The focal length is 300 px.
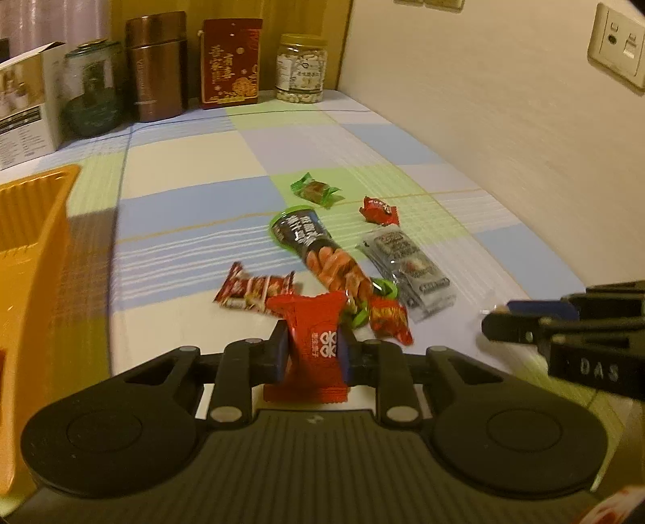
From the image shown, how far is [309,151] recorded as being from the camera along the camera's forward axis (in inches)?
15.10

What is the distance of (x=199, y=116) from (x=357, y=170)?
0.968 ft

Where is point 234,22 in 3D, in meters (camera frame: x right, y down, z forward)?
(-0.134, -0.386, 0.376)

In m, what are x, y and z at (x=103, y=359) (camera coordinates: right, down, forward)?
(-0.138, 0.069, 0.153)

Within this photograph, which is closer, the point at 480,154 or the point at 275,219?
the point at 275,219

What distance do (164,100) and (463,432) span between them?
21.83 inches

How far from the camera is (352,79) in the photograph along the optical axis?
1.964ft

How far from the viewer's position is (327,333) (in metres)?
0.142

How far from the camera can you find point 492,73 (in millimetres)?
310

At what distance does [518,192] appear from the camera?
1.111 feet

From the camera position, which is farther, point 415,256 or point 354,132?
point 354,132

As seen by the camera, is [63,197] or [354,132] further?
[354,132]

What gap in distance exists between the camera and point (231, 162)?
0.342 m

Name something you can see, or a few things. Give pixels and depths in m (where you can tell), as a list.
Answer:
- red snack packet (312,312): 0.150 m
- red-white bar (253,288): 0.201 m
- checked tablecloth (193,213): 0.267 m
- orange tray (36,225)
- red candy (379,210): 0.276 m
- green cap (318,253): 0.218 m

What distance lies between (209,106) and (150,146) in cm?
16.3

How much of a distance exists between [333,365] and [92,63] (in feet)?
1.754

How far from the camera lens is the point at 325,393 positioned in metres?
0.143

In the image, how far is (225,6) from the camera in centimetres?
41.2
